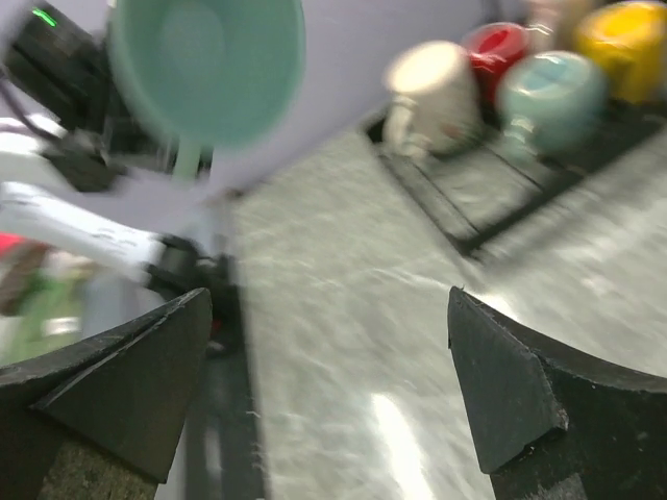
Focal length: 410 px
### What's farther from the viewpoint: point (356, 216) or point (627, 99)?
Point (356, 216)

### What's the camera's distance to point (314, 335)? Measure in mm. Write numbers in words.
Five hundred fifty-one millimetres

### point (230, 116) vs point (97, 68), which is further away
Point (97, 68)

